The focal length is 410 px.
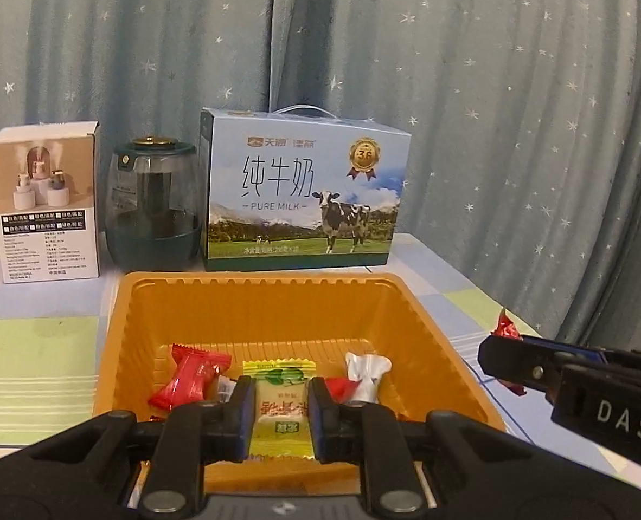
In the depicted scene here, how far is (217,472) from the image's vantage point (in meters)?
0.19

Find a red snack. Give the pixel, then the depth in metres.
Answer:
(189, 382), 0.285 metres

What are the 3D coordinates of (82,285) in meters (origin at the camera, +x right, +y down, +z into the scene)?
(-0.288, 0.028, 0.430)

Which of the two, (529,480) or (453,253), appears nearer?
(529,480)

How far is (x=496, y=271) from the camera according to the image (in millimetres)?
1130

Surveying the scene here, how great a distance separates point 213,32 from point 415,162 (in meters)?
0.46

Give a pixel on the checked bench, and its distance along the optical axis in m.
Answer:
[18, 345], 0.311 m

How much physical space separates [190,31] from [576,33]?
978 mm

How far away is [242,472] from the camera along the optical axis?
192 mm

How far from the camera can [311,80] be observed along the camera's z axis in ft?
2.19

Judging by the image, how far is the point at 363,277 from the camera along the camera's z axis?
1.327ft

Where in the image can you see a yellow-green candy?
[279, 417]

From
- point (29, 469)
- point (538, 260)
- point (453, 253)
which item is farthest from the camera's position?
point (538, 260)

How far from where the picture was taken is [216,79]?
1.816 ft

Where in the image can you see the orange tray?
[271, 306]

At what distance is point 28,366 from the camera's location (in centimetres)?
29.0

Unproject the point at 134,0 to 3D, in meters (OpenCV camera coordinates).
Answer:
(-0.302, -0.453, 0.533)

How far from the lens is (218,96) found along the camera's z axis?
22.18 inches

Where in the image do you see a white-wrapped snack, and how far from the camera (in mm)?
(365, 372), 337 mm

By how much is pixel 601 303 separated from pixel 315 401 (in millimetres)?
1485

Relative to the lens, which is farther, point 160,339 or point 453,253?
point 453,253

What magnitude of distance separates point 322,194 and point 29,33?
1.797 ft
